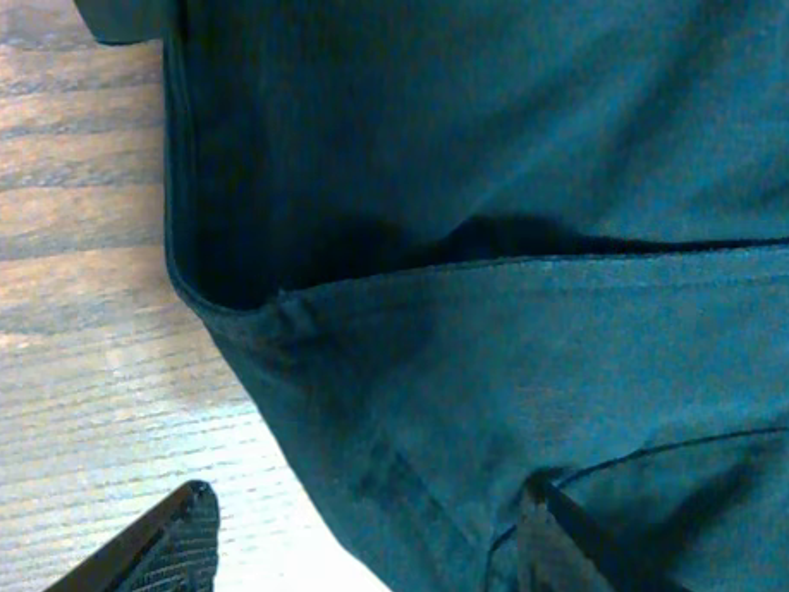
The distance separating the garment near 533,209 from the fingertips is 9.0 cm.
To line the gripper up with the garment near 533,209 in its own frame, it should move 4.6 cm right and 3.2 cm up.
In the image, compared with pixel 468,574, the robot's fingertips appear higher.
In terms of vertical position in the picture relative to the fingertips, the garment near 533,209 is further up.
